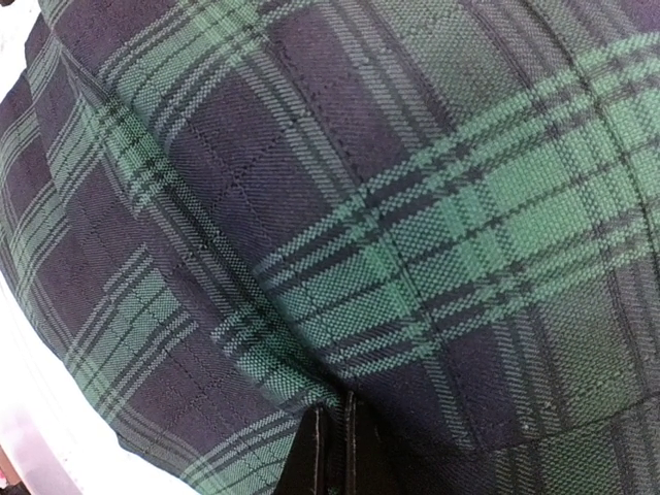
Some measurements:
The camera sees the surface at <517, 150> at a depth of 6.8 cm.
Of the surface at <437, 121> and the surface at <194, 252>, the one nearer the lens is the surface at <437, 121>.
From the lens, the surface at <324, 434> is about 7.8 cm away.
